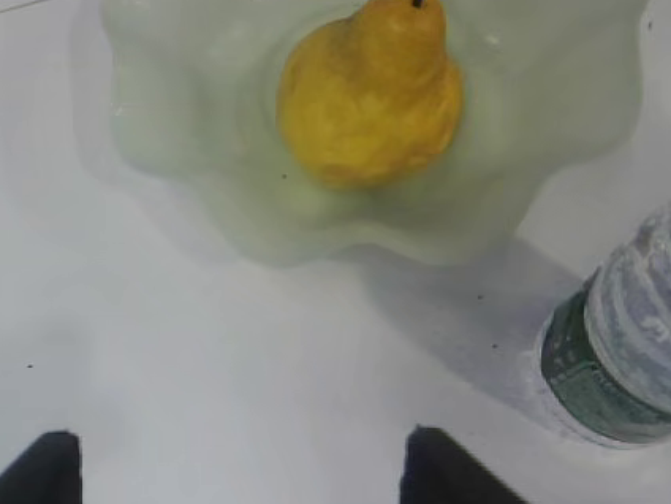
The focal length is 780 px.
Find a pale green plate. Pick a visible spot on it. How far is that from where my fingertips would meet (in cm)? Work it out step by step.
Where the fingertips would meet: pixel (240, 486), depth: about 12.0 cm
Pale green plate: pixel (209, 5), depth: about 36.5 cm
Ahead = object depth - fingertip depth = 36.5 - 12.0 = 24.5 cm
Right of the fingertips: about -1.0 cm
Down from the fingertips: about -16.1 cm
Distance = sqrt(ahead^2 + right^2 + down^2) = sqrt(24.5^2 + (-1.0)^2 + (-16.1)^2) = 29.3 cm
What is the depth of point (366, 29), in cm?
27.9
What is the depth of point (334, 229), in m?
0.31
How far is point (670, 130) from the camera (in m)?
0.34
